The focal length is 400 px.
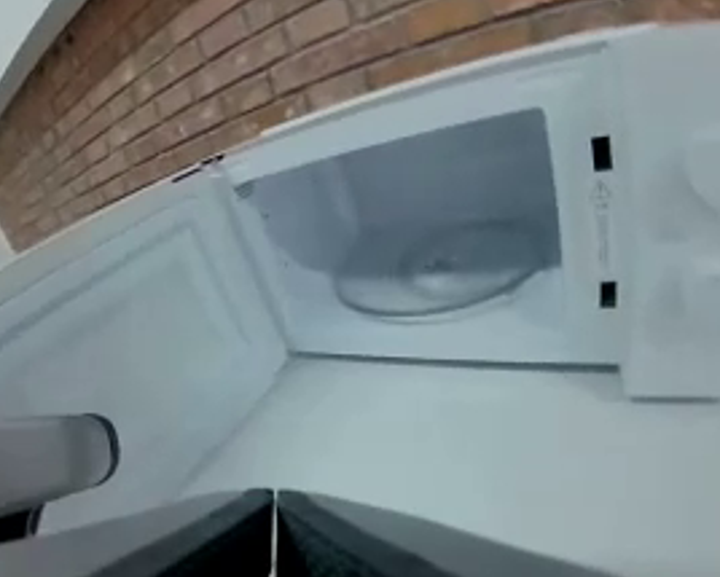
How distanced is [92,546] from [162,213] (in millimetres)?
313

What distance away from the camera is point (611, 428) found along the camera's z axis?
0.986 feet

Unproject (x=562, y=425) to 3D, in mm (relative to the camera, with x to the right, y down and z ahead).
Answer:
(167, 108, 317)

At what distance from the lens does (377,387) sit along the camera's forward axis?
1.360 feet

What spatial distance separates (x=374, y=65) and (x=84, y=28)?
74.9 centimetres

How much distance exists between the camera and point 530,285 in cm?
41.0

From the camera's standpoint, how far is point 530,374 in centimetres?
37.3

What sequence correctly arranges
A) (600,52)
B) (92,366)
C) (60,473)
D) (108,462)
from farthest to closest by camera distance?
(92,366) > (600,52) > (108,462) > (60,473)

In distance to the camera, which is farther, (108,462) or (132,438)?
(132,438)

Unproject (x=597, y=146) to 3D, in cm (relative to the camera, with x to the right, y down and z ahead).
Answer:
(15.4, -8.9, 24.5)

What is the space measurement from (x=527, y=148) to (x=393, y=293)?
24.2 cm

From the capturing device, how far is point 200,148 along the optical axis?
802mm

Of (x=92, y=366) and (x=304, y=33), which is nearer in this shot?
(x=92, y=366)

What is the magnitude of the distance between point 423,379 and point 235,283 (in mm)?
214

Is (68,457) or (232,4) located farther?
(232,4)

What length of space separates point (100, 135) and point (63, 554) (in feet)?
3.818

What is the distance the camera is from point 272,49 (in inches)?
24.58

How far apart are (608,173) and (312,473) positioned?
32.1 cm

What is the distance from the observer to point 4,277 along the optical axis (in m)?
0.211

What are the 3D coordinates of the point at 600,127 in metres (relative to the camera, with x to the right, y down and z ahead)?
(0.154, -0.098, 0.238)

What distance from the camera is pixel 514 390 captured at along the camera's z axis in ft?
1.189

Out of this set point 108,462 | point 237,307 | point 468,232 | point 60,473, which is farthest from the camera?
point 468,232

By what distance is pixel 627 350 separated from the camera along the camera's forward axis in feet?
0.921
